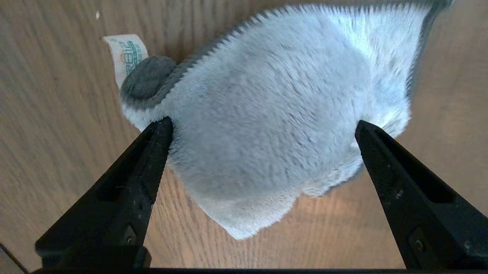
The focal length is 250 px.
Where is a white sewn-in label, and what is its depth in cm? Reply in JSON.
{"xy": [126, 53], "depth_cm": 13.5}
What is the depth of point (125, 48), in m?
0.133
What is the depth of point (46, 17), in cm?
12.5
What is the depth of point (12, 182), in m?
0.190
